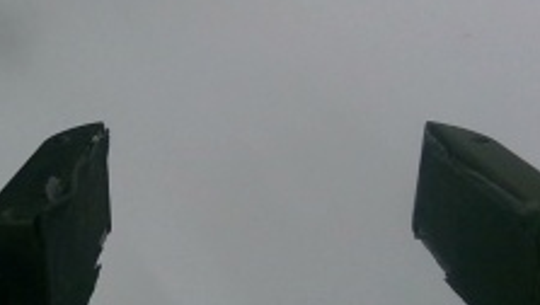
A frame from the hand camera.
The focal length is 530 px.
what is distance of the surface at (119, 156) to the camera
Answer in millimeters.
273 millimeters from the camera.

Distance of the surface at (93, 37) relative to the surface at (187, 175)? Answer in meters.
Looks like 0.129 meters.

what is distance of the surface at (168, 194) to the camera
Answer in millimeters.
Somewhere near 260 millimeters.

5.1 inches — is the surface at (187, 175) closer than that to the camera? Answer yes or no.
No

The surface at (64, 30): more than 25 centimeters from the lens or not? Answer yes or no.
Yes

